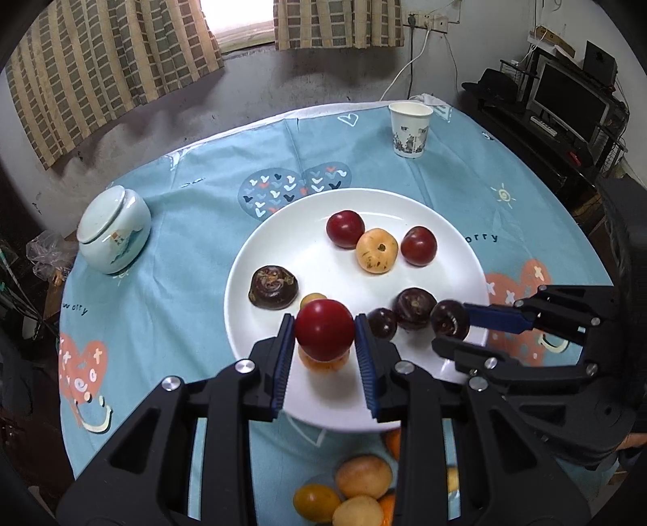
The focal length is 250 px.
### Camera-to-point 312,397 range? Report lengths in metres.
0.184

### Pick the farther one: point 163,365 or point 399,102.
point 399,102

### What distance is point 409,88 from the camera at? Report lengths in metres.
0.870

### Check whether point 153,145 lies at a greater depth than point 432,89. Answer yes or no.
no

